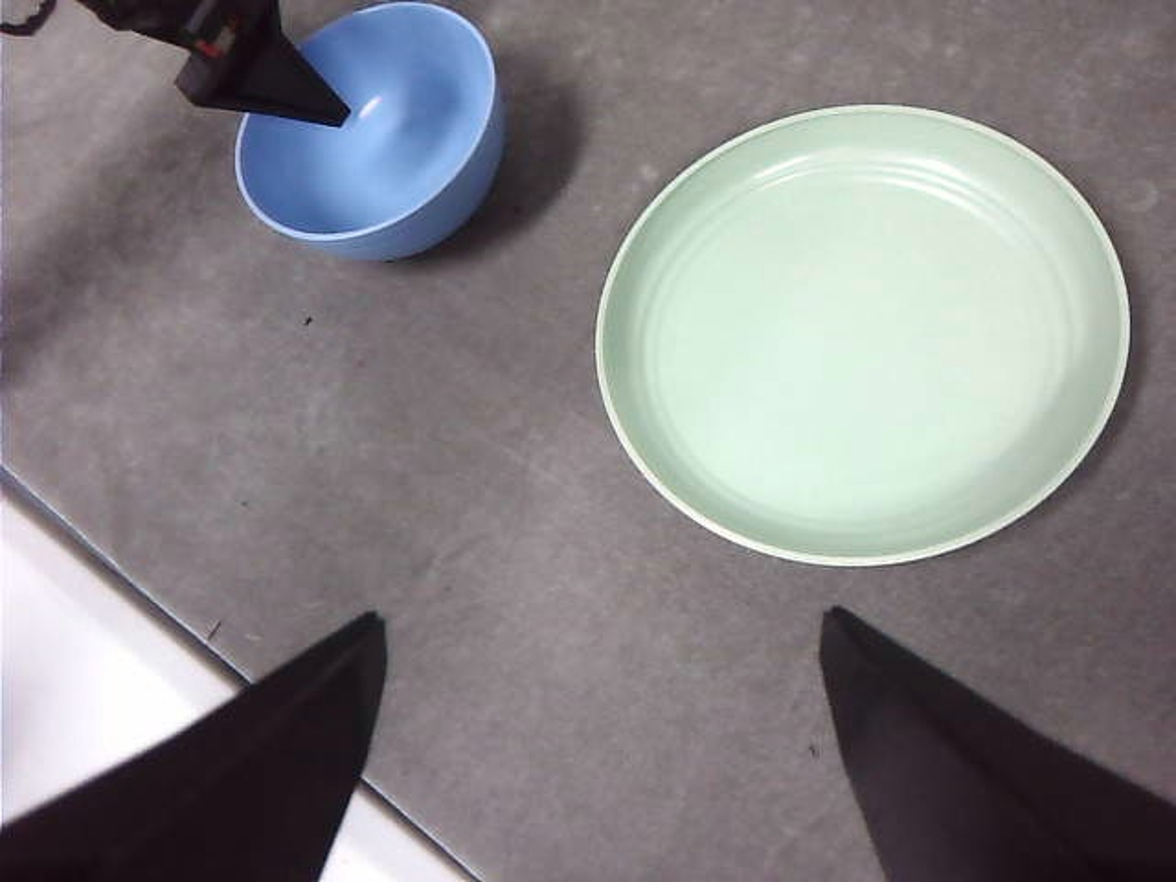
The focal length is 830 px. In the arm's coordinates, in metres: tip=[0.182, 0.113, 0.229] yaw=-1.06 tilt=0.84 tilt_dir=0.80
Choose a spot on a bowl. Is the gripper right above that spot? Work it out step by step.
Bowl: at (395, 111)
Going straight down, the gripper lands at: (770, 745)
Gap right in the image ≈ -0.166 m
Gap up in the image ≈ 0.312 m
Image right, in the arm's axes = (cos(yaw), sin(yaw)) = (cos(-1.06), sin(-1.06)) = (0.489, -0.872)
Image up, in the arm's axes = (-sin(yaw), cos(yaw)) = (0.872, 0.489)
Move = gap right · image right + gap up · image up = -0.166 · (0.489, -0.872) + 0.312 · (0.872, 0.489) = (0.191, 0.297) m
Goal = tip + move = (0.182, 0.113) + (0.191, 0.297) = (0.373, 0.410) m
Length of the move = √(0.191² + 0.297²) = 0.353 m
Lined up (within 0.02 m)? 0.353 ≥ 0.02, so no
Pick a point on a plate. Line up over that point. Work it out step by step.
Plate: at (864, 331)
Going straight down, the gripper lands at: (770, 745)
Gap right in the image ≈ 0.052 m
Gap up in the image ≈ 0.162 m
Image right, in the arm's axes = (cos(yaw), sin(yaw)) = (cos(-1.06), sin(-1.06)) = (0.489, -0.872)
Image up, in the arm's axes = (-sin(yaw), cos(yaw)) = (0.872, 0.489)
Move = gap right · image right + gap up · image up = 0.052 · (0.489, -0.872) + 0.162 · (0.872, 0.489) = (0.167, 0.034) m
Goal = tip + move = (0.182, 0.113) + (0.167, 0.034) = (0.349, 0.147) m
Length of the move = √(0.167² + 0.034²) = 0.170 m
Already lined up (within 0.02 m)? 0.170 ≥ 0.02, so no
